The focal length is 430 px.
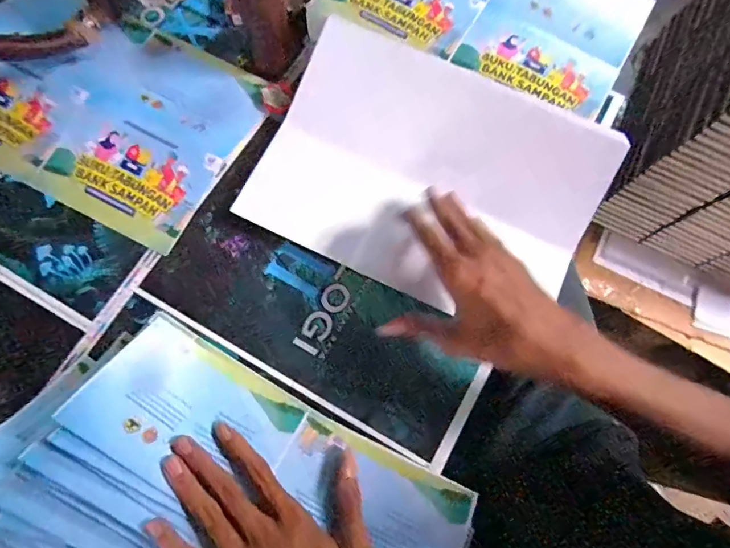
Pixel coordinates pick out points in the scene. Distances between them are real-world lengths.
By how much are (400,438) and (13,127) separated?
474 mm

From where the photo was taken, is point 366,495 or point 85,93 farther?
point 85,93

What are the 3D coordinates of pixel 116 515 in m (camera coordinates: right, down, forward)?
(-0.174, 0.170, 0.302)

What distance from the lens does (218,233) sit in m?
0.413

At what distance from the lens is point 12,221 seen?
412 millimetres

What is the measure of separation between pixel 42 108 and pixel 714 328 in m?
1.358

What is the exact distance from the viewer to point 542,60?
1.447 feet

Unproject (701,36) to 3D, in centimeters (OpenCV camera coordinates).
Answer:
(61.6, -43.4, 79.7)

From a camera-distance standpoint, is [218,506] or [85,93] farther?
[85,93]

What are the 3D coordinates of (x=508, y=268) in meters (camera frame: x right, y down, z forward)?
(0.102, -0.004, 0.307)

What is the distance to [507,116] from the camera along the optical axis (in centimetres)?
40.6

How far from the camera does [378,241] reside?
0.398 m

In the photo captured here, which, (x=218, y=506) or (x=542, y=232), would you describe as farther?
(x=542, y=232)

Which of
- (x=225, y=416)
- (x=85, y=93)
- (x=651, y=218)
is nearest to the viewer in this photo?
(x=225, y=416)

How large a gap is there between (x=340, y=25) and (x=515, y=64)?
178 millimetres

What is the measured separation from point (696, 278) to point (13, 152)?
140.4cm

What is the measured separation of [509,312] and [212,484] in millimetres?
248

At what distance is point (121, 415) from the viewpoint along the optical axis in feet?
1.049

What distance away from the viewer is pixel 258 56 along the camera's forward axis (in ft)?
1.559

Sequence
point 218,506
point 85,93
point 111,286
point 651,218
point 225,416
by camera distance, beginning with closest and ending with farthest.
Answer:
1. point 218,506
2. point 225,416
3. point 111,286
4. point 85,93
5. point 651,218

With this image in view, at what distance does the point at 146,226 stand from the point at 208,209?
59 millimetres

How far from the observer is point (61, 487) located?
0.306 m

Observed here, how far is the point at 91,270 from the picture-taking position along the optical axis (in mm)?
401
